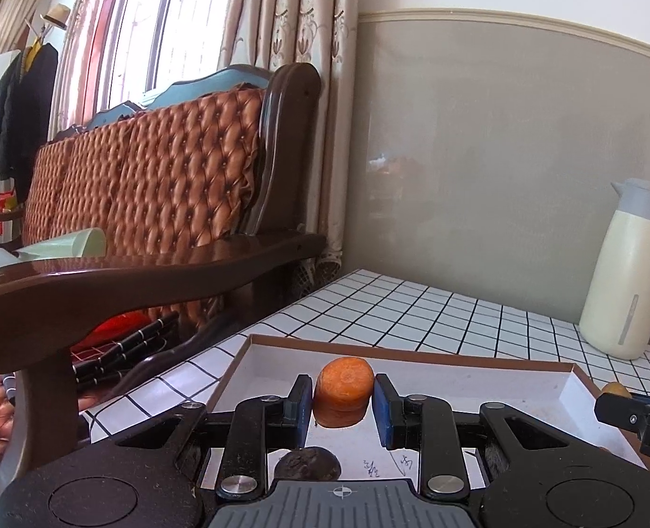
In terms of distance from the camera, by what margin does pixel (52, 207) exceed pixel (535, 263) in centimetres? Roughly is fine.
50cm
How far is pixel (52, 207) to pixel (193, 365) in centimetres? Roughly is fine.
122cm
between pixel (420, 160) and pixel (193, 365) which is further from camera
pixel (420, 160)
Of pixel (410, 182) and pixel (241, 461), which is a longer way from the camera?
pixel (410, 182)
